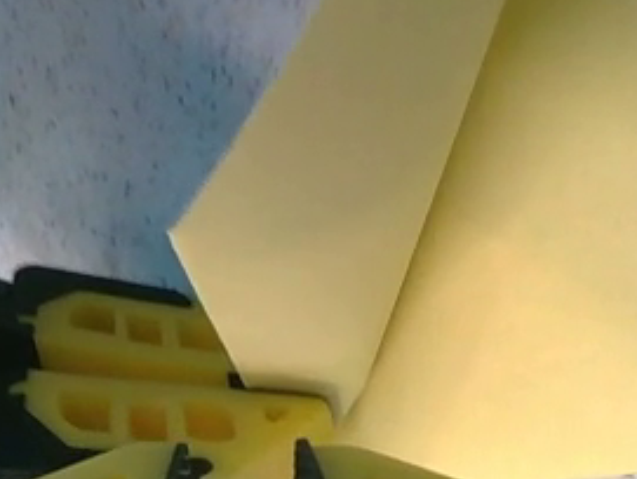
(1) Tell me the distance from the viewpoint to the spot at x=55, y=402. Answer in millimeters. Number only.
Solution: 164
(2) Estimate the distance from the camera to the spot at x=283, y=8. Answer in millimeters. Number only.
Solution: 204
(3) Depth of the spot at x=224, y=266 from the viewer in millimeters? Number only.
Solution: 149
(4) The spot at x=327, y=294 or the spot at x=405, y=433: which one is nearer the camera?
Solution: spot at x=327, y=294
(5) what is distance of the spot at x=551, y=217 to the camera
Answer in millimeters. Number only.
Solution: 164
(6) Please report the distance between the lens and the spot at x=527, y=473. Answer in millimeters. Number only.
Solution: 175
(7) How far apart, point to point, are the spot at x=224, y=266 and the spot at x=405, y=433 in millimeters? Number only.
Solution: 66
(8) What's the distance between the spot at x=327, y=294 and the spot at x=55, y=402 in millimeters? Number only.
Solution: 52
